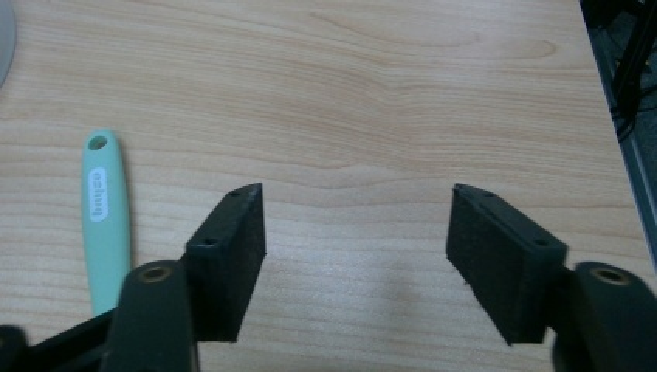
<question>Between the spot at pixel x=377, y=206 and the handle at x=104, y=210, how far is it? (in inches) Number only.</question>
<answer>4.4</answer>
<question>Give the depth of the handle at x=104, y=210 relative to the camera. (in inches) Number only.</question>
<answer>5.3</answer>
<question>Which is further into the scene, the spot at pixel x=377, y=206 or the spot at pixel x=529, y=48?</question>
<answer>spot at pixel x=529, y=48</answer>
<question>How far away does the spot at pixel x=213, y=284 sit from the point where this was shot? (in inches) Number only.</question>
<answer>2.7</answer>
